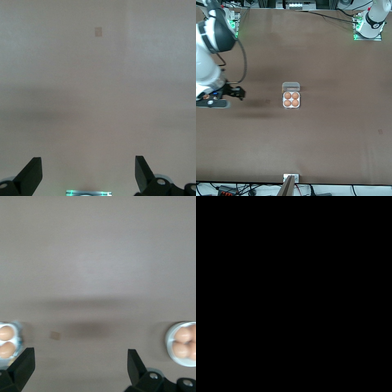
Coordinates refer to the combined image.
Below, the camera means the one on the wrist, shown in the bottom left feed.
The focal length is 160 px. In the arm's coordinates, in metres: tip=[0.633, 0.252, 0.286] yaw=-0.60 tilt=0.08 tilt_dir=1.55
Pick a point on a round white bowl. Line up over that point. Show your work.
Round white bowl: at (173, 334)
Where the gripper would land: (92, 310)
Error right in the image ≈ 0.214 m
Error up in the image ≈ -0.060 m
Image right, in the arm's axes = (cos(yaw), sin(yaw)) = (cos(-0.60), sin(-0.60)) = (0.825, -0.565)
Image up, in the arm's axes = (-sin(yaw), cos(yaw)) = (0.565, 0.825)
Move = error right * image right + error up * image up = 0.214 * (0.825, -0.565) + (-0.060) * (0.565, 0.825) = (0.143, -0.170) m
New position = tip + move = (0.633, 0.252) + (0.143, -0.170) = (0.776, 0.082) m
Length of the move = sqrt(0.143^2 + (-0.170)^2) = 0.222 m
Already lined up (within 0.02 m)? 0.222 >= 0.02, so no
